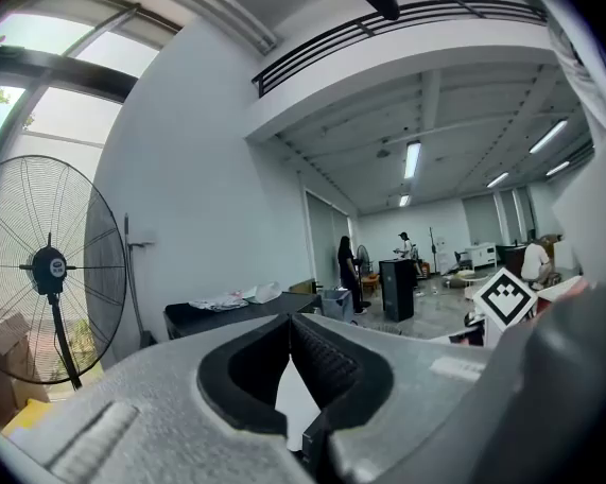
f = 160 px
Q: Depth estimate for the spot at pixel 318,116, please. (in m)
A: about 1.601 metres
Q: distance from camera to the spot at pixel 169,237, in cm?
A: about 81.4 centimetres
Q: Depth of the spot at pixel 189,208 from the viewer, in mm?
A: about 949 millimetres
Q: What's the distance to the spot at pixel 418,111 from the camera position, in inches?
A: about 57.9 inches
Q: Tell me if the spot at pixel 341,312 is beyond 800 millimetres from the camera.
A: yes
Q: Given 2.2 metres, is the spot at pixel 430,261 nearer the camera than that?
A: no
